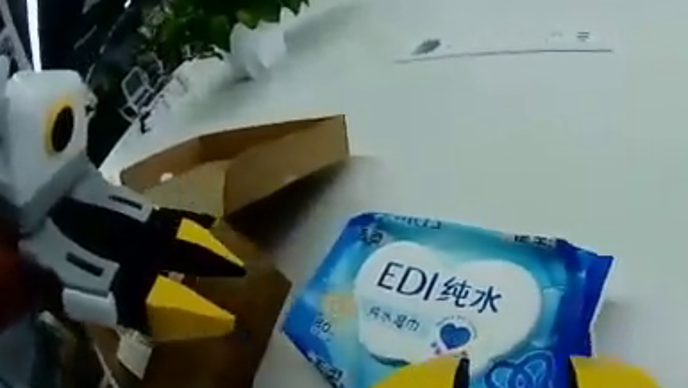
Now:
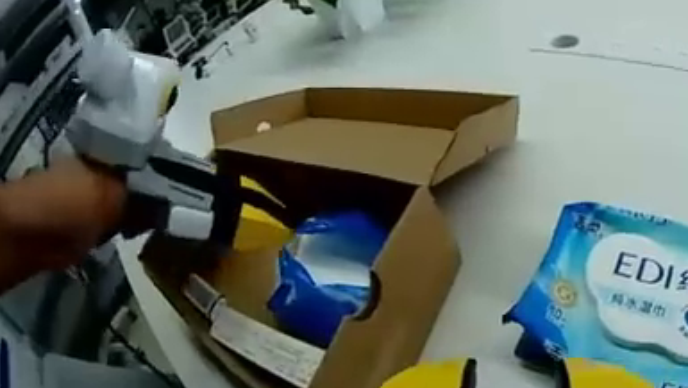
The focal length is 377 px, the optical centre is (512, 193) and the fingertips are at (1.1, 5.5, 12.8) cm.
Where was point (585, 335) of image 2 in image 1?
[350, 349]
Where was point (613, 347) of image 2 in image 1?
[374, 362]
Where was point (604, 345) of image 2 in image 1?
[366, 360]
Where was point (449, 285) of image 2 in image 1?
[279, 305]
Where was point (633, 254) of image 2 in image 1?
[400, 264]
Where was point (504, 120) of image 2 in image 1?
[324, 141]
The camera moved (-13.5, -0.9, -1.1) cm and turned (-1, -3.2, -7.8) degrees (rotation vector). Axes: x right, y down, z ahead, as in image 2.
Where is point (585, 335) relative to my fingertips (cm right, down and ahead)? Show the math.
Match in image 1: (350, 349)
Lens distortion: too large to triangulate
Estimated depth ≈ 20.3 cm
Right of the camera ≈ 4.2 cm
Down from the camera ≈ 8.1 cm
From the fingertips = (right, down, depth) - fingertips = (4.2, 8.1, 20.3) - (1.1, 5.5, 12.8) = (3.1, 2.6, 7.5) cm
Between the fingers? no
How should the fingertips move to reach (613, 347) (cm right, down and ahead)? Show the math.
Match in image 1: (374, 362)
Lens distortion: too large to triangulate
Estimated depth ≈ 19.6 cm
Right of the camera ≈ 5.8 cm
Down from the camera ≈ 8.8 cm
From the fingertips = (right, down, depth) - fingertips = (5.8, 8.8, 19.6) - (1.1, 5.5, 12.8) = (4.7, 3.3, 6.8) cm
Between the fingers? no
